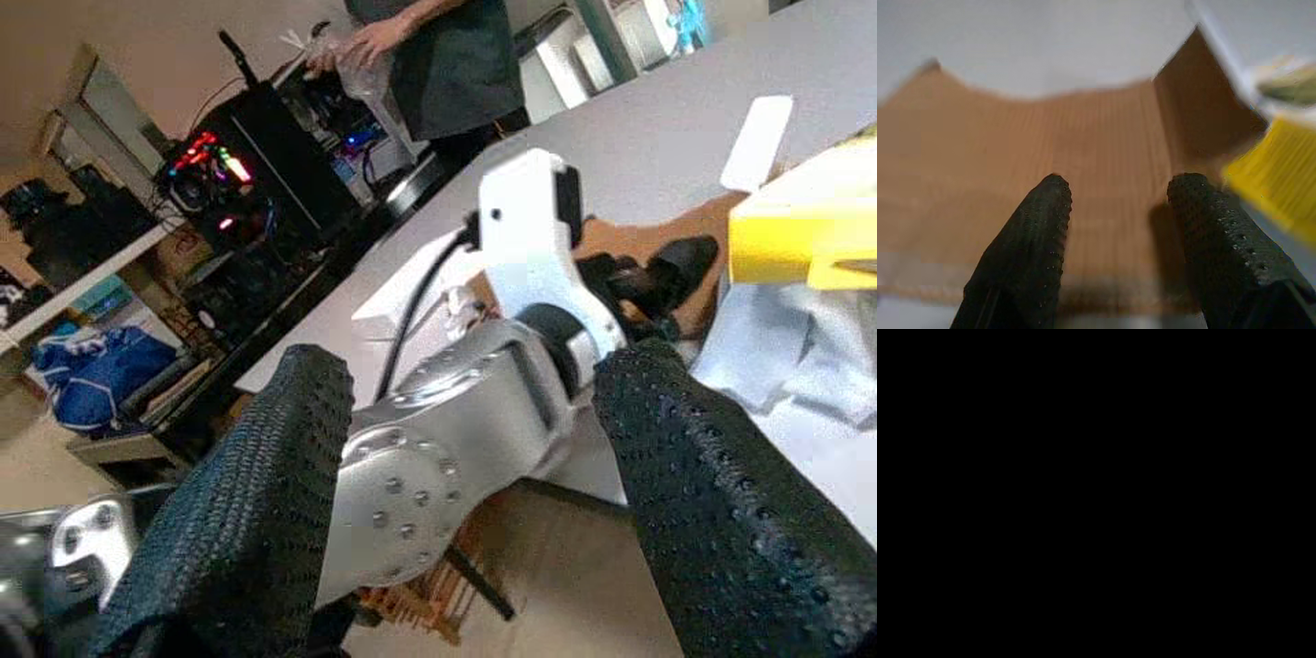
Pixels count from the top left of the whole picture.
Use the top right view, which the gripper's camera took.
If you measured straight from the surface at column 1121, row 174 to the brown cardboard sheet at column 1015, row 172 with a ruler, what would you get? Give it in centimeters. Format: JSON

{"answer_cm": 5.1}

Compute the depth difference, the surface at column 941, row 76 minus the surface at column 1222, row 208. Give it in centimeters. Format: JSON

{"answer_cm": 11.8}

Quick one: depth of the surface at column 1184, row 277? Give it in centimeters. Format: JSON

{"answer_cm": 8.9}

